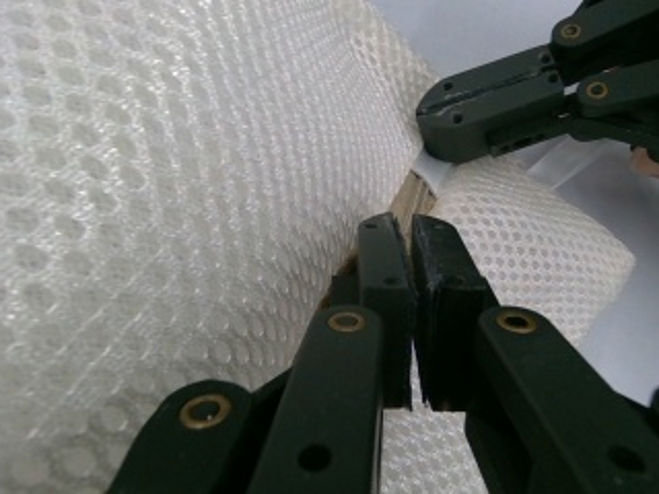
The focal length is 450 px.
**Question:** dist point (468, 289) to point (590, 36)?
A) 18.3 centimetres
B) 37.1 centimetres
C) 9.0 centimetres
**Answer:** C)

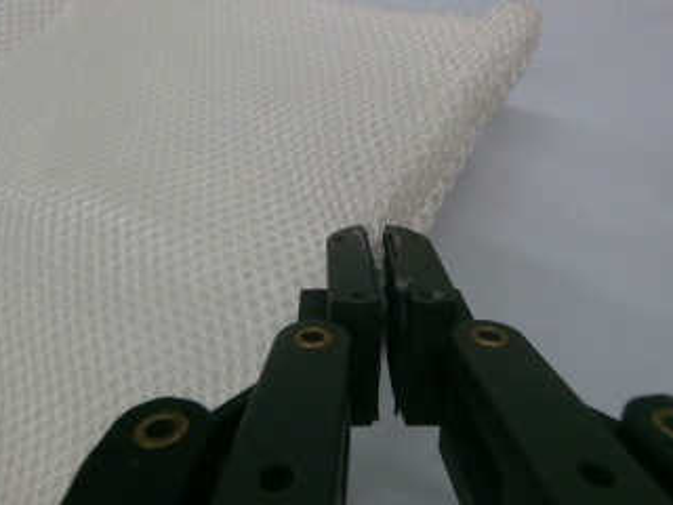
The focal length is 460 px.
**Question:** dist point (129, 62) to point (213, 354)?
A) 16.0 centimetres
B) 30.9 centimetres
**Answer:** A)

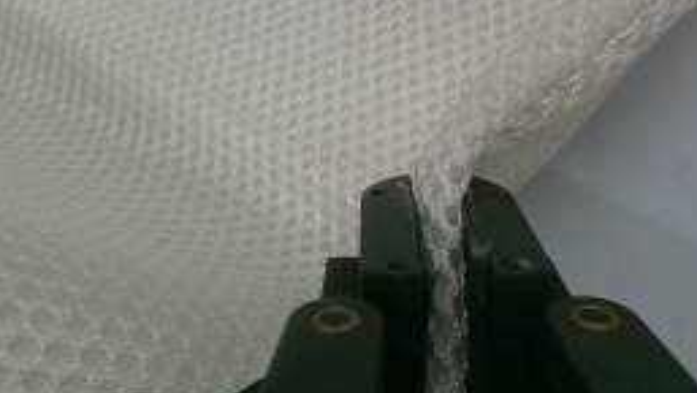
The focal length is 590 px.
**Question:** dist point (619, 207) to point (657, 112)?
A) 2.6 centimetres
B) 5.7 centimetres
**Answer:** A)

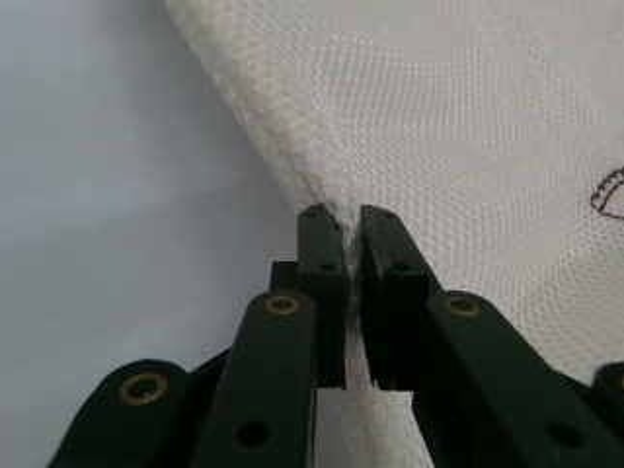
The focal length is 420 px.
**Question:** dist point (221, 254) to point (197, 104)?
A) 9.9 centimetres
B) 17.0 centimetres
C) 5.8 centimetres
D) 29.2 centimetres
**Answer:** C)

